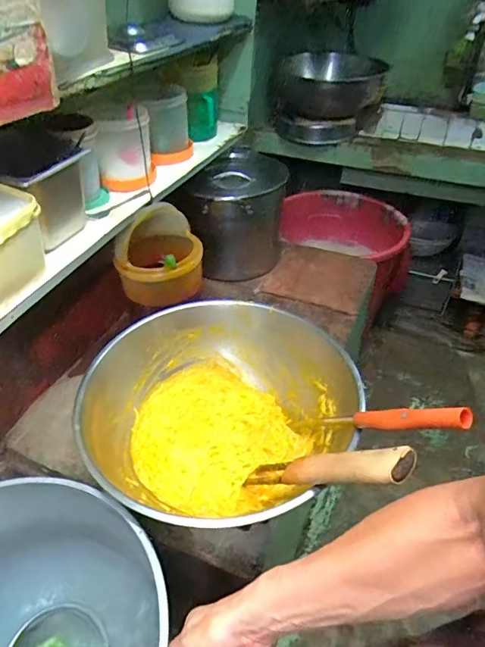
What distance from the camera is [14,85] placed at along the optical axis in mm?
503

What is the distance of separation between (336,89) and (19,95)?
1.226 m

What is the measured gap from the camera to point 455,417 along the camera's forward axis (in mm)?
529

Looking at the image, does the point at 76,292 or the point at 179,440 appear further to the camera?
the point at 76,292

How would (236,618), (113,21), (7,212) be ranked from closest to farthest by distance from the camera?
1. (236,618)
2. (7,212)
3. (113,21)

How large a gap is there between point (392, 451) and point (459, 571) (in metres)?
0.172

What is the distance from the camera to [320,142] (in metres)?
1.563

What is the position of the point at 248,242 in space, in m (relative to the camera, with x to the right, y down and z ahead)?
(0.015, -0.216, 1.187)

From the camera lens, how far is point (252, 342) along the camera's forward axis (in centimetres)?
91.8

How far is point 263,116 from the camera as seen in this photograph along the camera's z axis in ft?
5.560

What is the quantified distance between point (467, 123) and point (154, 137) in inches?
50.72

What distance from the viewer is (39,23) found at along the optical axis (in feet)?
1.650

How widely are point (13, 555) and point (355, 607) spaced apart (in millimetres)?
583

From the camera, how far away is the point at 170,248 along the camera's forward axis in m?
0.993

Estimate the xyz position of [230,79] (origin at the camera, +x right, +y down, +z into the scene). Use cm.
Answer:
(-3.0, -63.3, 114.8)

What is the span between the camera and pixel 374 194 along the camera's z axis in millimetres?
1694

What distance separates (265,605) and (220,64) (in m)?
1.133

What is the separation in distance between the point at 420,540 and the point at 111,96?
84.1cm

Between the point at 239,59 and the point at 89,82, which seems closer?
the point at 89,82

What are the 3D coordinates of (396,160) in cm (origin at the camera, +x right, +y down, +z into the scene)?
(53.0, -55.9, 152.3)

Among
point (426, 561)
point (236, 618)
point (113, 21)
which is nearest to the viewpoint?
point (426, 561)

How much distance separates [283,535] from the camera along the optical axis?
0.707m

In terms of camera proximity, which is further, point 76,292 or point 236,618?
point 76,292
